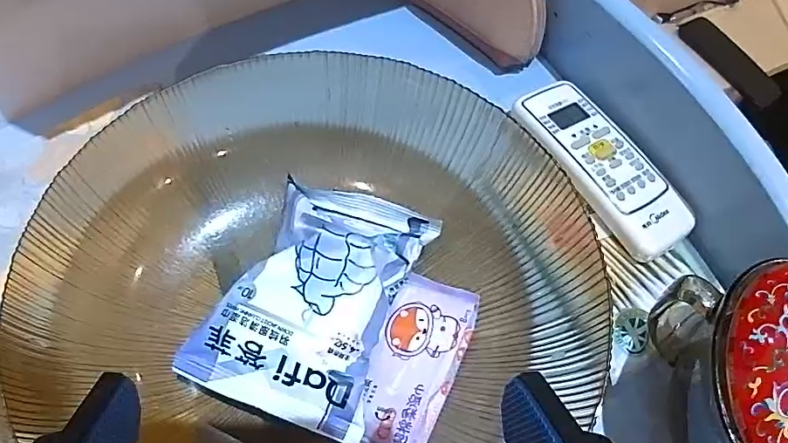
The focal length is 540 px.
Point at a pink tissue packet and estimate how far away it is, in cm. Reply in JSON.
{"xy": [429, 323], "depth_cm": 24.2}
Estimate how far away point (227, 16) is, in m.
0.406
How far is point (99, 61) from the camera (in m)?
0.394
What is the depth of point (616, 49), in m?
0.268
